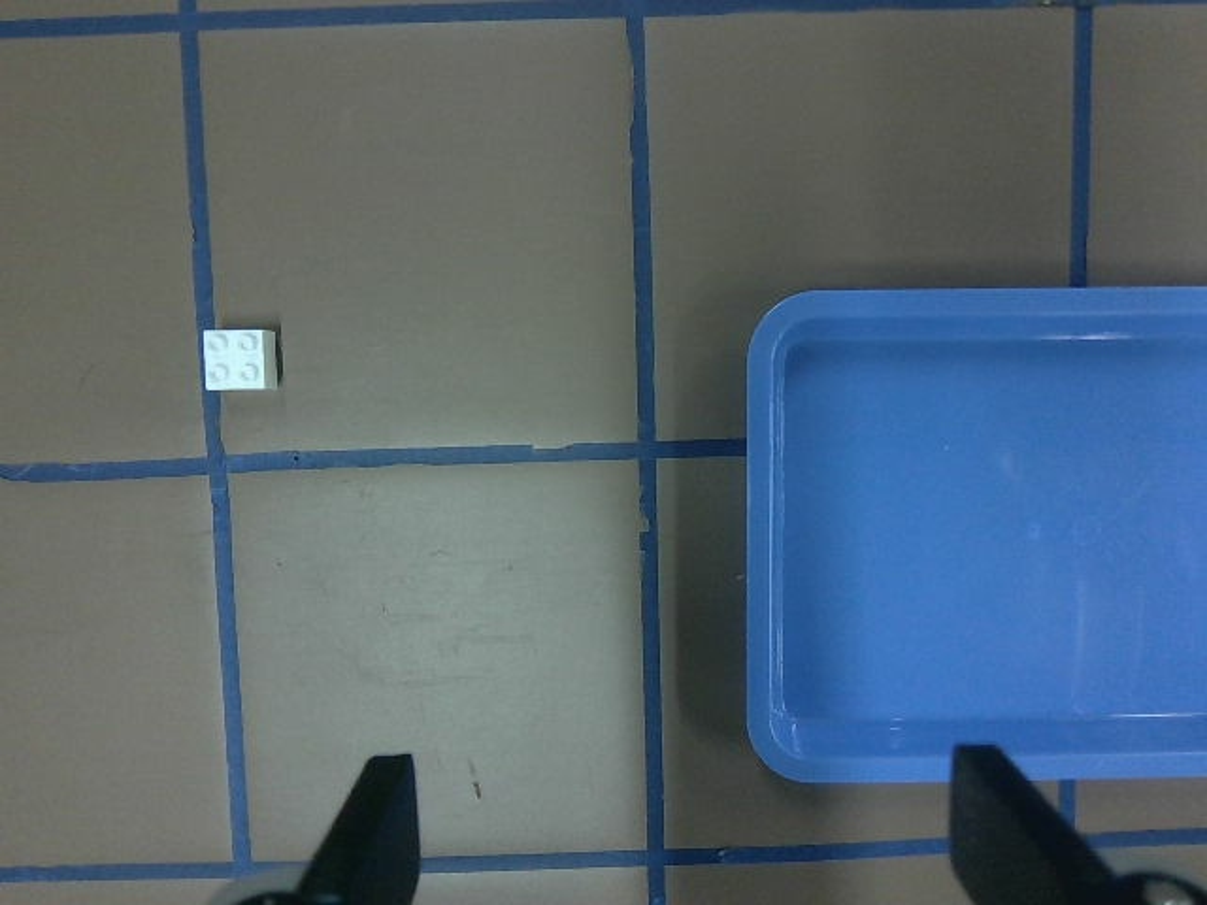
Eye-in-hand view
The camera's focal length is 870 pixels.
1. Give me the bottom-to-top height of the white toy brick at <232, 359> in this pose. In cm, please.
Its top is 1.7 centimeters up.
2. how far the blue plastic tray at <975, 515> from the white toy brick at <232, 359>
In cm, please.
It's about 41.9 centimeters.
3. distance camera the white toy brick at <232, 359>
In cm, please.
Maybe 47.1 centimeters.
